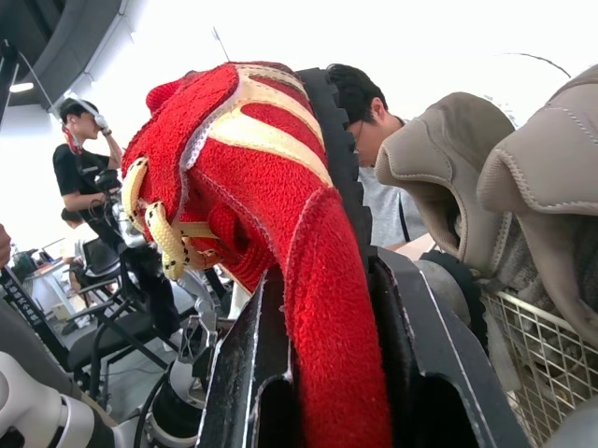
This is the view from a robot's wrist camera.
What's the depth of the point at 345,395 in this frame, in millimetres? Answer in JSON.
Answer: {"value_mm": 56}
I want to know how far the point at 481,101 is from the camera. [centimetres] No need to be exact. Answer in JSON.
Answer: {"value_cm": 21}
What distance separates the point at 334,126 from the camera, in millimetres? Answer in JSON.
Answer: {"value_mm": 106}
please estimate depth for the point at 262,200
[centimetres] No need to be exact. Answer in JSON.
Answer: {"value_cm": 7}
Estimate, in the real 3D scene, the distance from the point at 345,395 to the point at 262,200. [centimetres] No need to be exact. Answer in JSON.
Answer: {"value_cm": 4}
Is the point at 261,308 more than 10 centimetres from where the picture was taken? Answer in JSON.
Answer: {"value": false}
